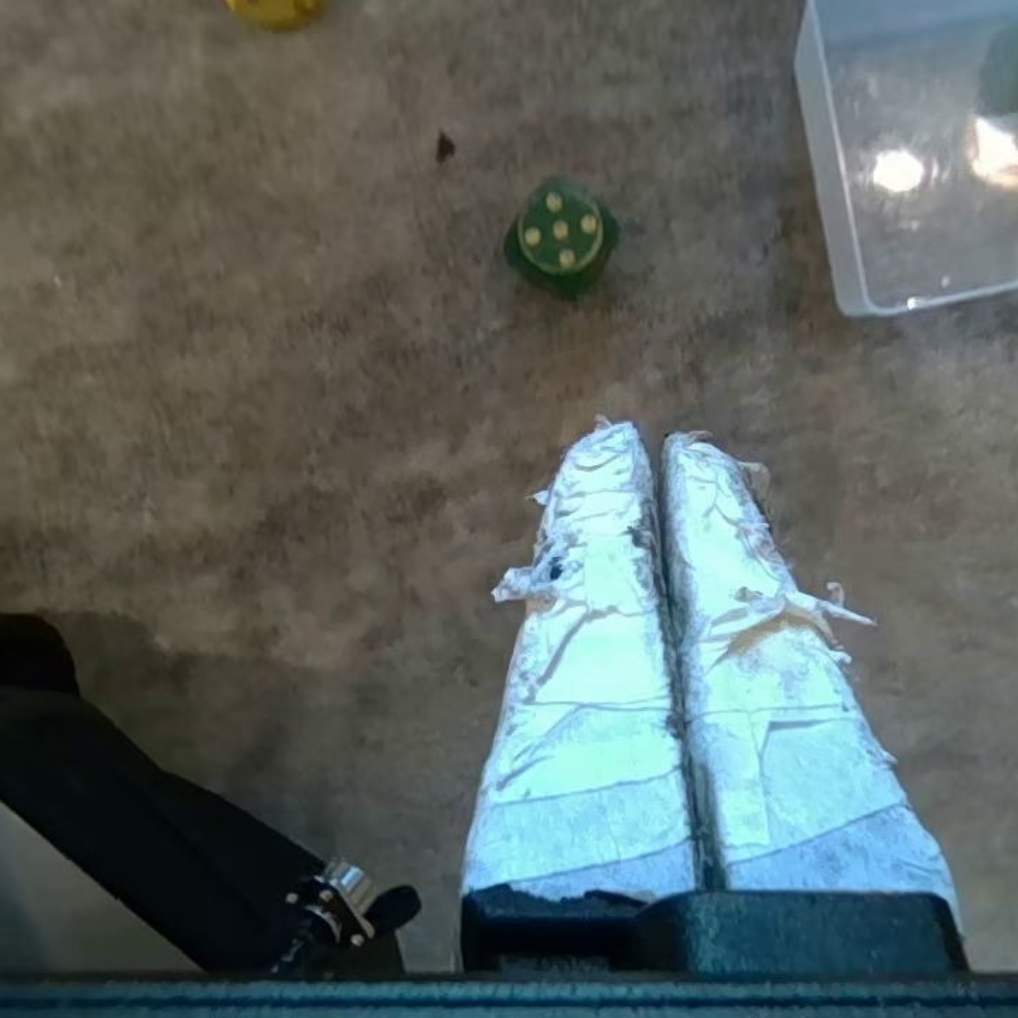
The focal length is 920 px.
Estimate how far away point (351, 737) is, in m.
0.561
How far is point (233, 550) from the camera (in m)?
0.554
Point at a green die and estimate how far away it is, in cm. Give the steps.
Position in the image: (566, 231)
Opposite edges: (534, 284), (590, 195)
Size in pixels = √((590 − 534)² + (284 − 195)²) = 105 px
Physical size ≈ 5.5 cm
Distance = focal length × physical size ÷ size in pixels = 920 × 5.5 ÷ 105 = 48.2 cm
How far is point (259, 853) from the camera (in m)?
0.405
